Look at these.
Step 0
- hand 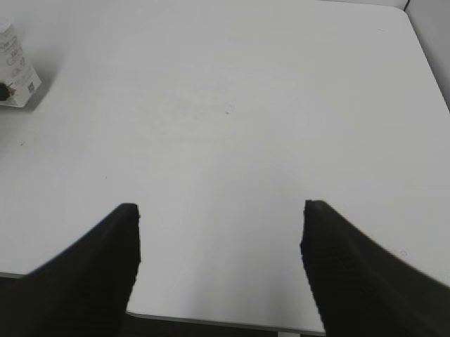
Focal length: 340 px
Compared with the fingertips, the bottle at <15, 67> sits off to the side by 9.0 inches to the left.
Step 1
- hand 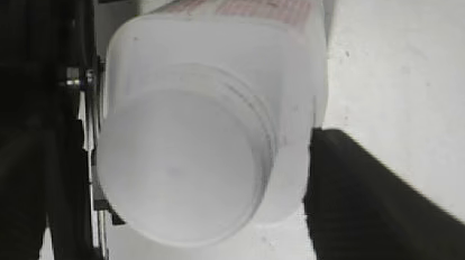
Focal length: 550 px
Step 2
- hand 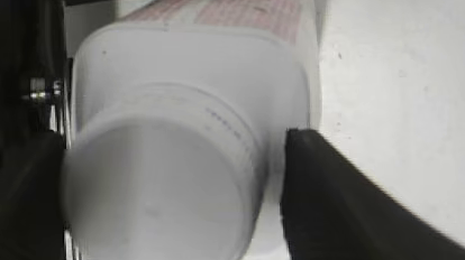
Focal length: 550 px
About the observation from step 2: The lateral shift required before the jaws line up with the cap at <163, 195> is 0.1 inches to the left.
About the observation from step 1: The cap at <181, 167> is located 0.4 inches from the end effector's fingertips.
